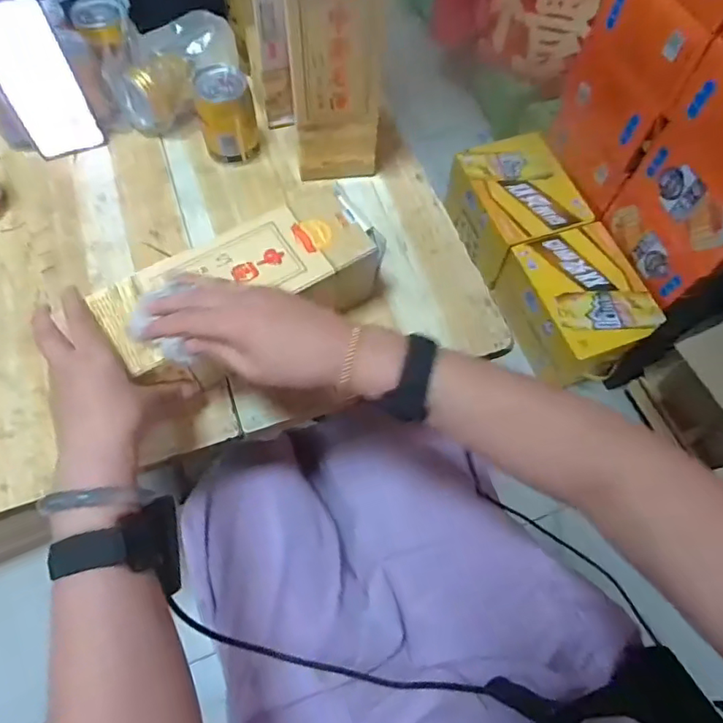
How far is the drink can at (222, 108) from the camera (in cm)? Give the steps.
Edges: (213, 65), (240, 162)
True size ~ 11.7 cm
Size in the image = sqrt((240 - 213)**2 + (162 - 65)**2) = 101 px
Focal length ~ 530 px
Depth = focal length * true size / size in the image = 530 * 11.7 / 101 = 61.4 cm
